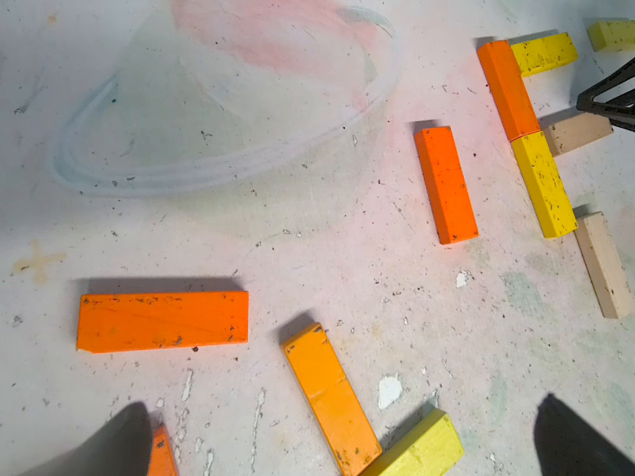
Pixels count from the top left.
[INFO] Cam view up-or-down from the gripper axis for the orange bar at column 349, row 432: down
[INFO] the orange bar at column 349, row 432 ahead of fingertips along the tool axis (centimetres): 9.1
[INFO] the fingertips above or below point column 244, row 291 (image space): below
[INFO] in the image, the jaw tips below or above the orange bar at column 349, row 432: above
